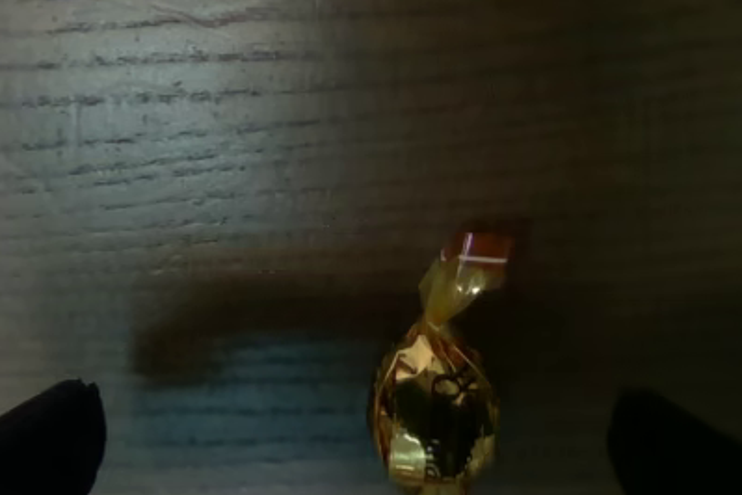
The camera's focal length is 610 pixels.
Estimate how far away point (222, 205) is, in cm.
9.9
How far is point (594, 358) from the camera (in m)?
0.104
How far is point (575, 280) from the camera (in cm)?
10.1
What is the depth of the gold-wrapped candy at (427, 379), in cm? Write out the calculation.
Real span ≈ 1.8 cm
Edges: (377, 376), (490, 384)
Span in pixels = √((490 - 377)² + (384 - 376)²) = 113 px
Depth = focal length · real span / span in pixels = 610 · 1.8 / 113 = 9.7 cm
